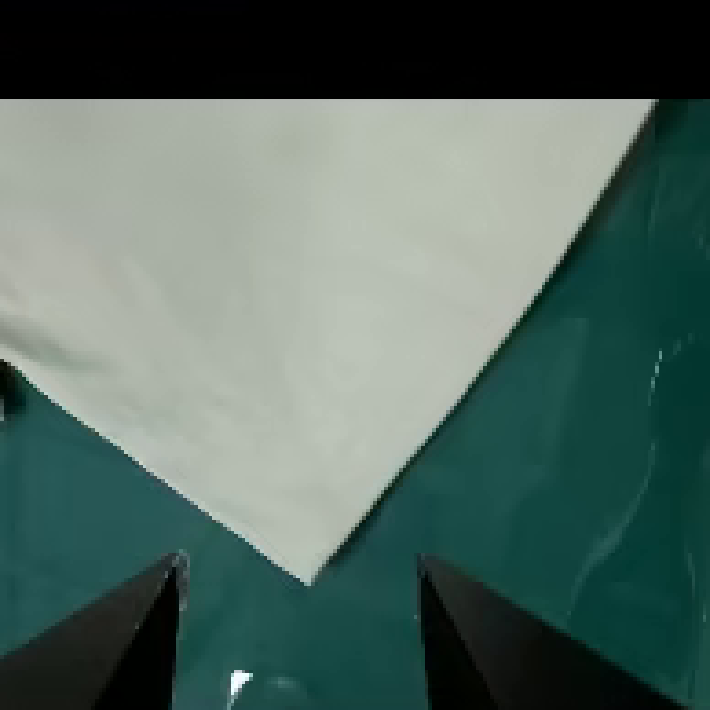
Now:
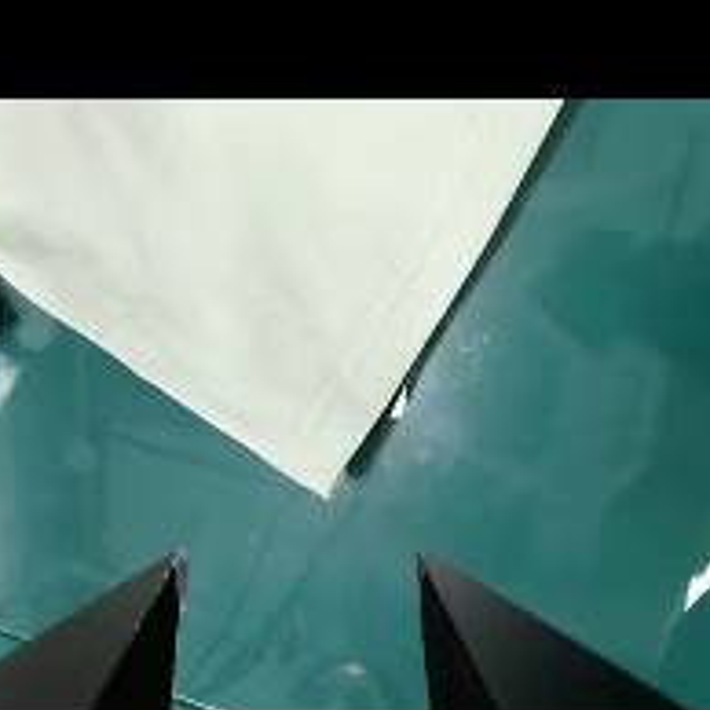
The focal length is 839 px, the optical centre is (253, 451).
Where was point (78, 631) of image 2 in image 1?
on the gripper
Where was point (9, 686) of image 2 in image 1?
on the gripper
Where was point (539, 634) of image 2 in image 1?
on the gripper
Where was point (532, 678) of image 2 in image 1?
on the gripper
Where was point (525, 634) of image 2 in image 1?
on the gripper
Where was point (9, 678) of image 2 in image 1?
on the gripper
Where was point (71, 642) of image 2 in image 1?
on the gripper
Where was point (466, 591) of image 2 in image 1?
on the gripper
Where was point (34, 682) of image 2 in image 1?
on the gripper
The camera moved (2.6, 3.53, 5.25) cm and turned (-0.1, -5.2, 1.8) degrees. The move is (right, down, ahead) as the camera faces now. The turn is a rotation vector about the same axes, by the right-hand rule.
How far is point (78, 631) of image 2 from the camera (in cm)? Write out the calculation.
In image 1: it moves with the camera, so can't triangulate
Depth by eye ~ 12.6 cm
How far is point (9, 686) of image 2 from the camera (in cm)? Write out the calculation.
In image 1: it moves with the camera, so can't triangulate
Depth by eye ~ 10.8 cm
